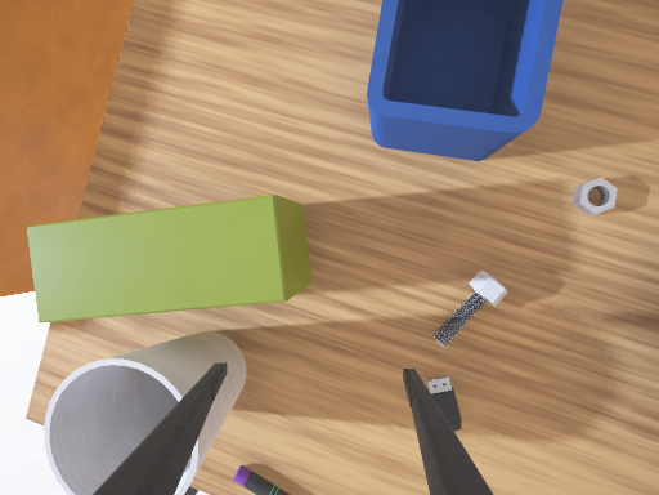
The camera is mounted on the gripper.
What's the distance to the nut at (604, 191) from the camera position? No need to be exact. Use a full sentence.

The distance from the camera to the nut at (604, 191) is 245 millimetres.

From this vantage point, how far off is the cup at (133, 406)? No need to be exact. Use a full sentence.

The distance between the lens and the cup at (133, 406) is 248 millimetres.

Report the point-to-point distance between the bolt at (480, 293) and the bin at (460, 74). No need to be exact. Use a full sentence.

The bin at (460, 74) lies at a distance from the bolt at (480, 293) of about 138 millimetres.

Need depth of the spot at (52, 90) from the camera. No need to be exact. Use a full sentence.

The estimated depth of the spot at (52, 90) from the camera is 505 millimetres.

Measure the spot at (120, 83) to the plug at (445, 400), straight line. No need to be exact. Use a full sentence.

The plug at (445, 400) lies at a distance from the spot at (120, 83) of about 313 millimetres.

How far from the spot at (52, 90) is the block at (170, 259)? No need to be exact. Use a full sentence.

Measured point to point, the block at (170, 259) and the spot at (52, 90) are 444 millimetres apart.

